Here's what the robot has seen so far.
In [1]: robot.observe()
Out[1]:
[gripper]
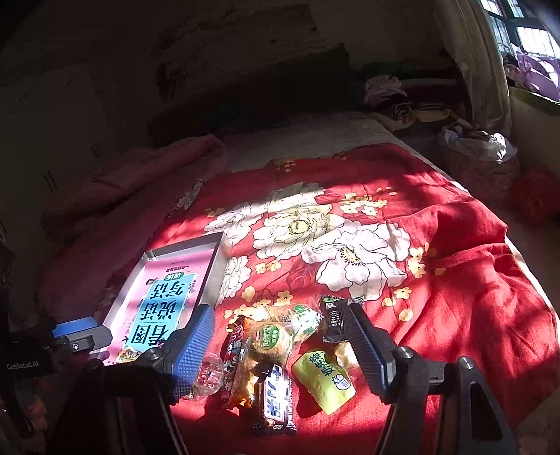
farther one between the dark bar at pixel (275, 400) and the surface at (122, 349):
surface at (122, 349)
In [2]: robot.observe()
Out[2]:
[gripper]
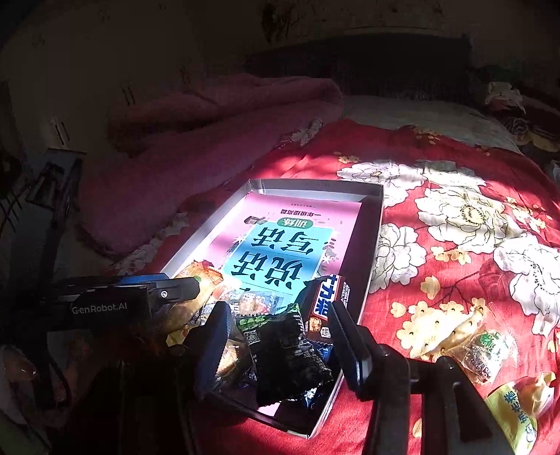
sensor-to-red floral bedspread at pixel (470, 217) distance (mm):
231
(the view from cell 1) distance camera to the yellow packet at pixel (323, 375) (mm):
171
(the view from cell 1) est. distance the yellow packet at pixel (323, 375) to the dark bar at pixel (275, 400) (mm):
49
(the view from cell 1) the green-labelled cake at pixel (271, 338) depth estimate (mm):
189
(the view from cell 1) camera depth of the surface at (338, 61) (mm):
1601
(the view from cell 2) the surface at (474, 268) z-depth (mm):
167
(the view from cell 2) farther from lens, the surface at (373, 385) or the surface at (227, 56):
surface at (227, 56)
